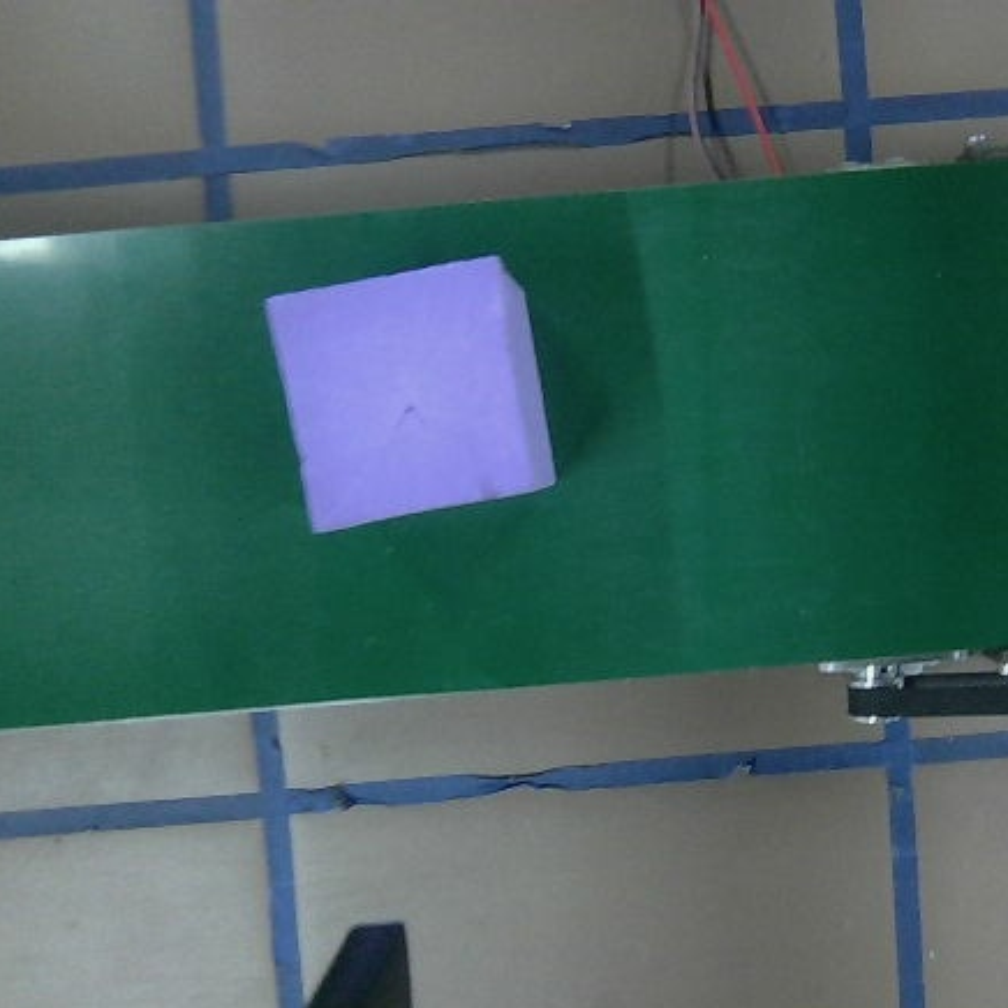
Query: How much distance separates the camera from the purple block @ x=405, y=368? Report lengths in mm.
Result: 295 mm
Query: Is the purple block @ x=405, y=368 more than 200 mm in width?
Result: No
